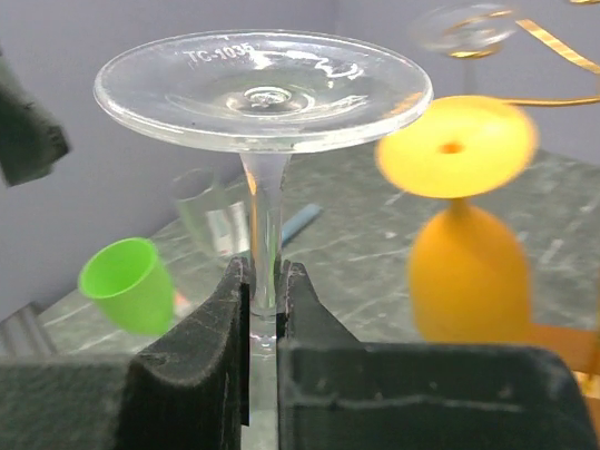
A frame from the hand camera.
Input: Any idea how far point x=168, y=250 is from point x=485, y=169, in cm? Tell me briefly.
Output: Approximately 61.5 cm.
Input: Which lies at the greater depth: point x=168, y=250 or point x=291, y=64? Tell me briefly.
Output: My answer is point x=168, y=250.
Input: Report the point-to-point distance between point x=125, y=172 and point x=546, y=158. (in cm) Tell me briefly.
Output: About 64.0 cm, straight-line.
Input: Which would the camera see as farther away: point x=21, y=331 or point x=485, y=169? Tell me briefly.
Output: Point x=21, y=331 is more distant.
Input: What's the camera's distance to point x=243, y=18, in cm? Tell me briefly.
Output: The camera is 78.5 cm from point x=243, y=18.
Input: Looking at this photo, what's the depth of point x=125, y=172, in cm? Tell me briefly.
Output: 75.2 cm from the camera.
